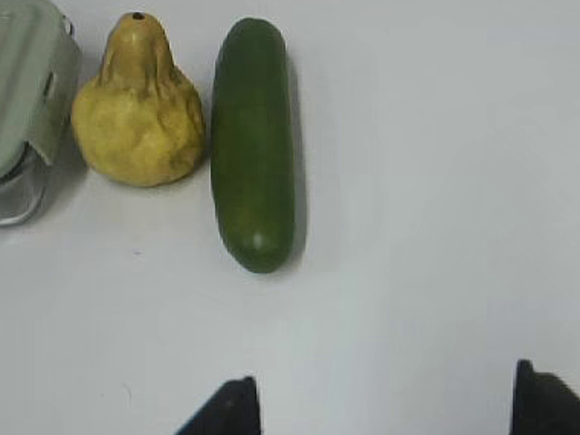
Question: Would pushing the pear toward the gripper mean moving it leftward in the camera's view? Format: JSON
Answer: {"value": "no"}

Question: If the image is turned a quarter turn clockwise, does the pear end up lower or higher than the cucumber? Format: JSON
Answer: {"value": "higher"}

